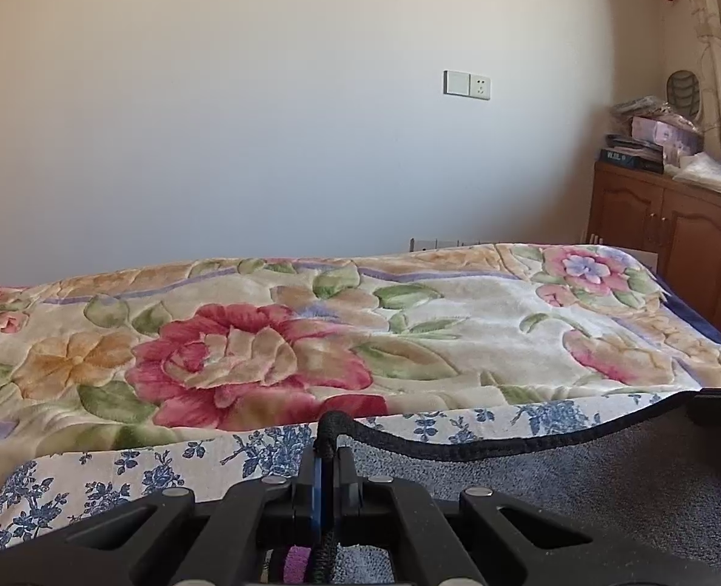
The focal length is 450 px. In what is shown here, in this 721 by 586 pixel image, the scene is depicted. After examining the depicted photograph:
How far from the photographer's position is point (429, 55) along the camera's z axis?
1347mm

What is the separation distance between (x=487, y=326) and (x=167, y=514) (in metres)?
0.531

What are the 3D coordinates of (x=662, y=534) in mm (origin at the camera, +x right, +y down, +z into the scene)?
(151, 110, 160)

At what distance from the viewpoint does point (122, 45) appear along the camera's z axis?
112.5 cm

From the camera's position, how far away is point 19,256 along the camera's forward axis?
126.4 centimetres

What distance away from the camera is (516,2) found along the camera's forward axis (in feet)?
4.331

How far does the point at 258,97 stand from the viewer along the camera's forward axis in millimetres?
1294

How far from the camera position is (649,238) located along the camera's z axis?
133.2 cm

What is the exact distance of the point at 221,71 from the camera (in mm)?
1240

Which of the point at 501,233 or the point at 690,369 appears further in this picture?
the point at 501,233

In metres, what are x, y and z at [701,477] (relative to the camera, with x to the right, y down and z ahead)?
(0.193, 0.092, 0.181)

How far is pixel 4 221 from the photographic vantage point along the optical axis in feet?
3.965

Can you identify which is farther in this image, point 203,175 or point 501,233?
point 501,233

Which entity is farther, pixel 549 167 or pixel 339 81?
pixel 549 167

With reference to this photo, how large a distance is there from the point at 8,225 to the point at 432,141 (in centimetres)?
149.3

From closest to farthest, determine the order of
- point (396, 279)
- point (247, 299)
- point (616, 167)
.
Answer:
point (247, 299) → point (396, 279) → point (616, 167)

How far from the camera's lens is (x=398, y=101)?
1386mm

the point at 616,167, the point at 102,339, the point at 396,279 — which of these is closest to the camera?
the point at 102,339

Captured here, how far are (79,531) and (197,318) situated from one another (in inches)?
20.23

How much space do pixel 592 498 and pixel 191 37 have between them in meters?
1.483

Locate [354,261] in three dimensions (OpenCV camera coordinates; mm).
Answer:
(-10, -51, 731)

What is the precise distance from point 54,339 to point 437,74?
1357mm

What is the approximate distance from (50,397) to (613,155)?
181.9 centimetres
